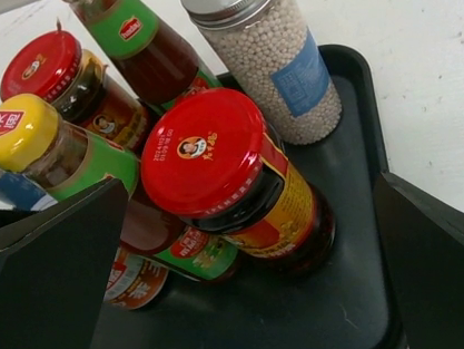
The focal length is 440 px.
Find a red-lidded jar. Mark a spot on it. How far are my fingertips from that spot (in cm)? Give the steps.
Where the fingertips would meet: pixel (248, 185), depth ≈ 14.9 cm
Red-lidded jar: pixel (218, 172), depth ≈ 19.4 cm
Ahead = object depth - fingertip depth = 19.4 - 14.9 = 4.5 cm
Right of the fingertips ≈ -1.5 cm
Down from the fingertips ≈ 0.0 cm
Straight-line distance = sqrt(ahead^2 + right^2 + down^2) = sqrt(4.5^2 + (-1.5)^2 + 0.0^2) = 4.7 cm
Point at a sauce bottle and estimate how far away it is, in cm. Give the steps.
Location: (161, 66)
Opposite edges: (103, 48), (150, 9)
Apparent size = sqrt((150 - 103)^2 + (48 - 9)^2) = 61 px
Physical size ≈ 3.8 cm
Distance = focal length * physical size / apparent size = 440 * 3.8 / 61 = 27.4 cm
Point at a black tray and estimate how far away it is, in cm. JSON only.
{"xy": [259, 330], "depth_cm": 28.6}
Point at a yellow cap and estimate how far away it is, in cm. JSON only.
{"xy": [20, 129], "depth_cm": 17.4}
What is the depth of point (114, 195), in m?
0.14
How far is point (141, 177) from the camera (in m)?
0.21
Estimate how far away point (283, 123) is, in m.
0.32
